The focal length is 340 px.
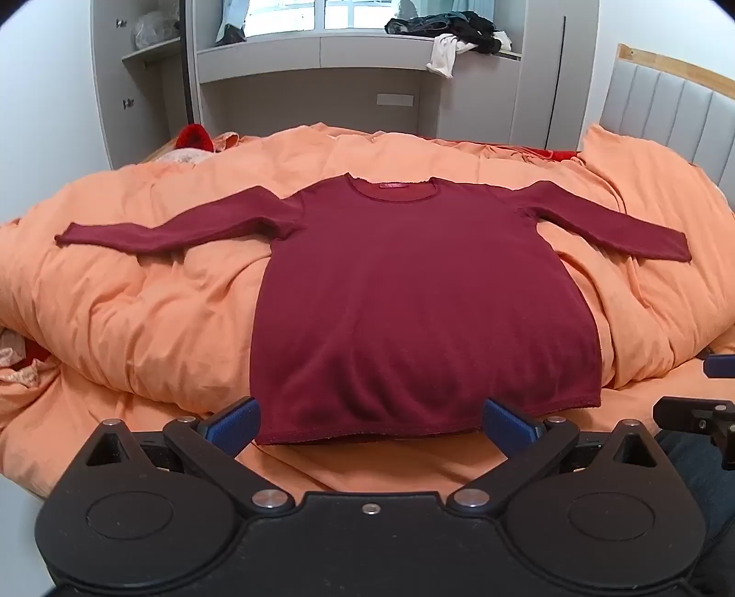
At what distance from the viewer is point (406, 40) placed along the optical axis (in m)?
1.38

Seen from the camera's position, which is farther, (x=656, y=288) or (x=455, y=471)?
(x=656, y=288)

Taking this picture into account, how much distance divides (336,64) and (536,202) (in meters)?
1.53

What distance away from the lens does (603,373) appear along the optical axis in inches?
15.15

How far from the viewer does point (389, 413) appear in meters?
0.33

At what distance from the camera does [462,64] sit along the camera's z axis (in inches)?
58.17

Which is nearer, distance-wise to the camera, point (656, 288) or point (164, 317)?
point (164, 317)

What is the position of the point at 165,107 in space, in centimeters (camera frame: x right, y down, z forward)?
(-149.1, -153.2, 181.9)

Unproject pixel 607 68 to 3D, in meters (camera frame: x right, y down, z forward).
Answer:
(1.444, -1.520, 1.280)

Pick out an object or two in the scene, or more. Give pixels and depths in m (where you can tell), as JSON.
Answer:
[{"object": "padded headboard", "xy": [665, 106]}, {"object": "orange duvet", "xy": [161, 312], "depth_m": 0.355}]

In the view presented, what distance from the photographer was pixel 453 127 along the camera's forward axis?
1.76m

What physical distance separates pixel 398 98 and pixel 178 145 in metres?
1.60

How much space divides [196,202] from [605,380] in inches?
30.32

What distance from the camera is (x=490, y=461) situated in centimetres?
35.5

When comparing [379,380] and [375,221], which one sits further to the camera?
[375,221]

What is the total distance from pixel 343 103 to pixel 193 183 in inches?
71.03

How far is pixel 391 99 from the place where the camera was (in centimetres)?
204.9

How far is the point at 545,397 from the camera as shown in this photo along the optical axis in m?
0.34
